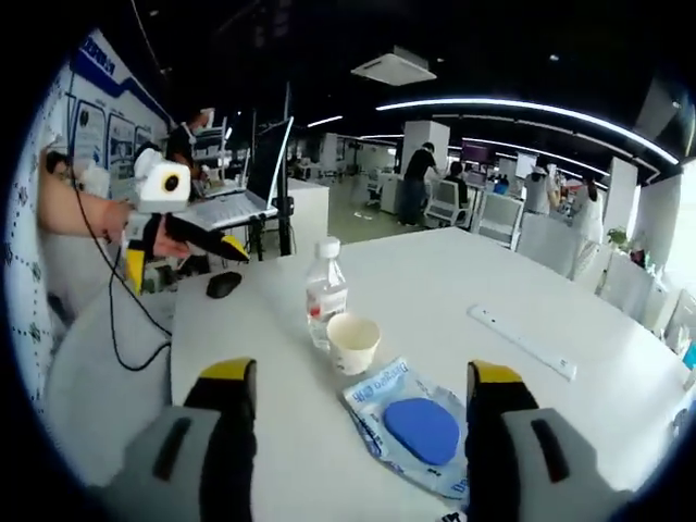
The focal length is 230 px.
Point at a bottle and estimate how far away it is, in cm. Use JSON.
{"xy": [327, 288], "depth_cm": 29.7}
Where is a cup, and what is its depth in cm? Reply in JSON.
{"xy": [353, 336], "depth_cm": 28.4}
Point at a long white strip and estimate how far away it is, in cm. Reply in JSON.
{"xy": [480, 312], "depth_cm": 45.5}
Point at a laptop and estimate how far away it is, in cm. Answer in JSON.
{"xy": [225, 211], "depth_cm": 54.9}
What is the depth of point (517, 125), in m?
3.65
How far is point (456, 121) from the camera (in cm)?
469.5
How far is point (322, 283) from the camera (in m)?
0.30
